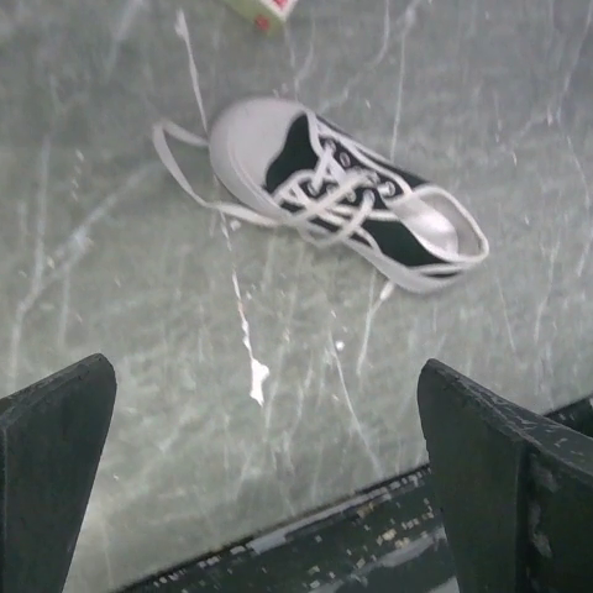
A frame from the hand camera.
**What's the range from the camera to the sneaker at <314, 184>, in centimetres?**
41.7

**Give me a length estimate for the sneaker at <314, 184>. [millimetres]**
243

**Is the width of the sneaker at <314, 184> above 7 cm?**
Yes

